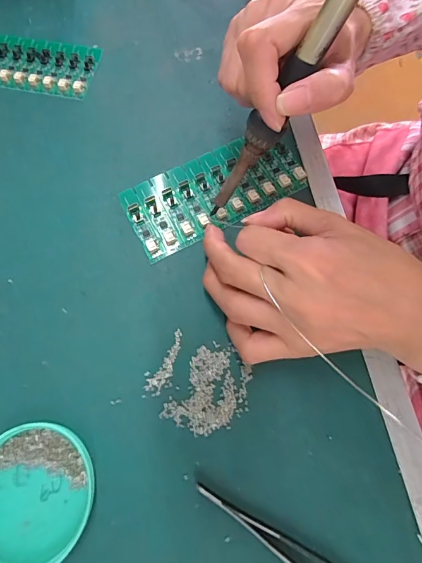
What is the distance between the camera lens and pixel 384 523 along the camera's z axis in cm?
23.5

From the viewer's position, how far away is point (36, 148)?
0.28 meters

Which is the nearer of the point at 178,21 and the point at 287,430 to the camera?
the point at 287,430

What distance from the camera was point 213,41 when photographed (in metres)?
0.31

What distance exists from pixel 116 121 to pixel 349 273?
0.724ft

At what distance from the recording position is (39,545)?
0.728 ft

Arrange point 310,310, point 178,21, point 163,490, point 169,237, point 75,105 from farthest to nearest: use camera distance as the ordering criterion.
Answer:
point 178,21 → point 75,105 → point 169,237 → point 163,490 → point 310,310

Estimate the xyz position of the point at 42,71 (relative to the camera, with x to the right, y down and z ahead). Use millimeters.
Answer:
(-155, -193, 297)

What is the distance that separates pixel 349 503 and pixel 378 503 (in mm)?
16

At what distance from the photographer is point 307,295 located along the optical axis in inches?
7.94

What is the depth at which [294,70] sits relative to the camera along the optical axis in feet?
0.57

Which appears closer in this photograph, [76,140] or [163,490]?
[163,490]

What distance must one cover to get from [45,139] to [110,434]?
228 millimetres

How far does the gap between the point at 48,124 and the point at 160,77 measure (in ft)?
0.35

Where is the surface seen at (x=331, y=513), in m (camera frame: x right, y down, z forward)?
(0.063, 0.121, 0.236)

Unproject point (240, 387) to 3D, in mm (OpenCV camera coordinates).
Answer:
(16, 61, 247)

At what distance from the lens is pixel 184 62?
308 mm

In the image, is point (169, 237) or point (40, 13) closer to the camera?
point (169, 237)

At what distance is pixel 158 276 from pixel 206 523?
5.54 inches

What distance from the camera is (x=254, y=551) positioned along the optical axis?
0.23m

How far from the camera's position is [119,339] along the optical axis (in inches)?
9.86

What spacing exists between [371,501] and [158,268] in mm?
179

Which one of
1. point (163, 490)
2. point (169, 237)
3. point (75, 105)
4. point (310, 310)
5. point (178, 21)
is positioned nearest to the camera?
point (310, 310)
